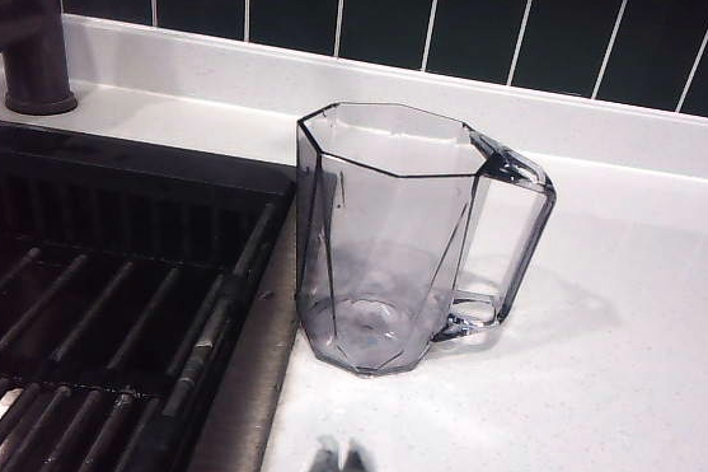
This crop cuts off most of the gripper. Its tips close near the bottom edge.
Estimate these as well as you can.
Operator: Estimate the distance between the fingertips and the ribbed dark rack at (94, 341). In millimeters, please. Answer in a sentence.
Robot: The separation between the fingertips and the ribbed dark rack at (94, 341) measures 295 mm.
